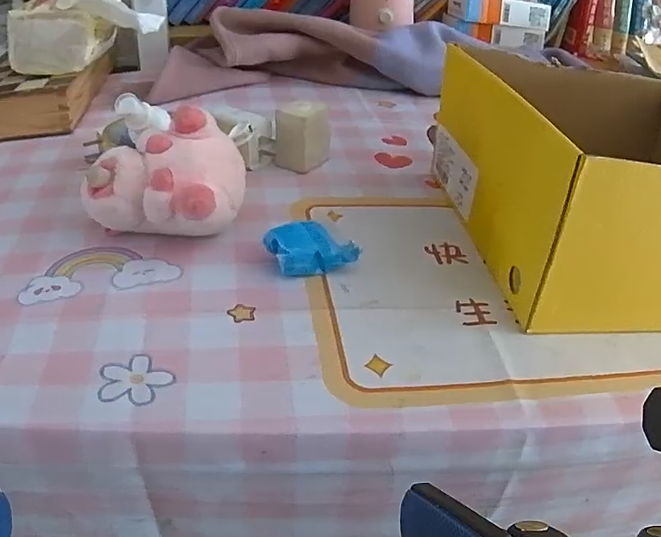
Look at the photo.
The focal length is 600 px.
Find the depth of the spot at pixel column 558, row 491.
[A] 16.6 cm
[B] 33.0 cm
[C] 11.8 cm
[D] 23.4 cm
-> [B]
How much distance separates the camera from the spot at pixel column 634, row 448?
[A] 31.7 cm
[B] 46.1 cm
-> [A]
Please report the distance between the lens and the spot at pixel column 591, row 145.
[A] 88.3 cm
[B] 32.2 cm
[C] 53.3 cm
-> [C]
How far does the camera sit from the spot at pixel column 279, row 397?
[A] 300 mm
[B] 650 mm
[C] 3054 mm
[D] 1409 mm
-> [A]
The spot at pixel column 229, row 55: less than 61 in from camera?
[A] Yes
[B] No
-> [A]
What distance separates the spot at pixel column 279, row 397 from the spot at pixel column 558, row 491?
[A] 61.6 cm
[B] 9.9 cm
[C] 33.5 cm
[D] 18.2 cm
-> [D]
